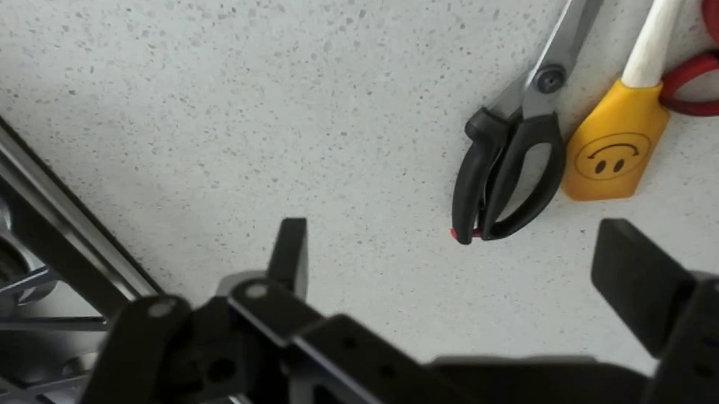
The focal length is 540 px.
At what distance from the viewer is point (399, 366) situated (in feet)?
0.285

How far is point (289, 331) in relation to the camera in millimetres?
99

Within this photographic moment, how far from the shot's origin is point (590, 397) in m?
0.090

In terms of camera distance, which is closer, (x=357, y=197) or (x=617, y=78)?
(x=617, y=78)

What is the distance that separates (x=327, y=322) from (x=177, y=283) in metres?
0.382

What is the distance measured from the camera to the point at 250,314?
0.355 feet

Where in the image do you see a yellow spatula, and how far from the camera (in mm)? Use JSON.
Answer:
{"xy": [617, 151], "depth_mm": 364}

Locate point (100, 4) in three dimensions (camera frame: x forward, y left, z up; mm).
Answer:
(280, 139, 106)

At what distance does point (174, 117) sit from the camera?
33.3cm

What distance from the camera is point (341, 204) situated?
397 millimetres

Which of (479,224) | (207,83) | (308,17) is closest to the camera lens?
(308,17)

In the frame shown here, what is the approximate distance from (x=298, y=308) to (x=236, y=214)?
298mm

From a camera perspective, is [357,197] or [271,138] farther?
[357,197]

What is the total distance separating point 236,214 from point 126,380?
31.3cm

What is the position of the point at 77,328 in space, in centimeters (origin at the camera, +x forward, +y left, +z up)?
(45.3, 23.9, -10.7)

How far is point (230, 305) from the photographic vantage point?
11.2 cm

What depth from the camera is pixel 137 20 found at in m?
0.288

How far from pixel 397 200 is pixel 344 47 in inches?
5.23
